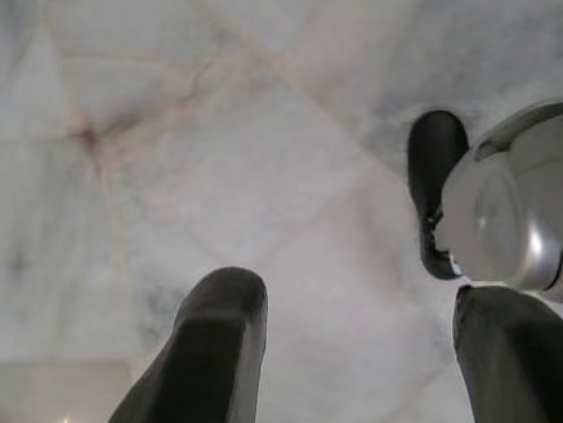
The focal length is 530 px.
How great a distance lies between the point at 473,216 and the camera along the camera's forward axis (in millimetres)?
300

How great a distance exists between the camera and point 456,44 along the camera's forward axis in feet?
1.891

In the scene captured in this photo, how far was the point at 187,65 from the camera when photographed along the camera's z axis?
2.093 ft

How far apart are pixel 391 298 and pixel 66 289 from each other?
1.468 ft

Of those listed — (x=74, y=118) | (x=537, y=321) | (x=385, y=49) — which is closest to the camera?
(x=537, y=321)

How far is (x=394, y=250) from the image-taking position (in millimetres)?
637

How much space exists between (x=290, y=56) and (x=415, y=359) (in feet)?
1.337

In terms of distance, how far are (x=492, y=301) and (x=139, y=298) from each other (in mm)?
683

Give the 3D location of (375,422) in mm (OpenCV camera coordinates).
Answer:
(129, 289, 696)

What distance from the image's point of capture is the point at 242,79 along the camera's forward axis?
0.629 metres

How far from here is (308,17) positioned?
59.9 cm

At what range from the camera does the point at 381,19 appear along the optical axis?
58.5 centimetres

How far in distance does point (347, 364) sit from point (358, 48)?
1.300ft

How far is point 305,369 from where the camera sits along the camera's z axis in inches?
27.46

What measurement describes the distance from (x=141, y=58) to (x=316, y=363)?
1.451 feet

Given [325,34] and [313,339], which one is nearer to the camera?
[325,34]

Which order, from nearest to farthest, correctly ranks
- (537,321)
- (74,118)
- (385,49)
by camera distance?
(537,321), (385,49), (74,118)

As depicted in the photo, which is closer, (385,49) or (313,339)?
(385,49)

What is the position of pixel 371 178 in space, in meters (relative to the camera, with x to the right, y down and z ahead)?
(0.108, -0.039, 0.624)

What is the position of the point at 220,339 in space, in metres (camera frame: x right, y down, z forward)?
(-0.008, 0.018, 0.073)

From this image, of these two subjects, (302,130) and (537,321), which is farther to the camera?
(302,130)

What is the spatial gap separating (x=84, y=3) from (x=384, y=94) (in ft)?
1.214

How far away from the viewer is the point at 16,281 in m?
0.759
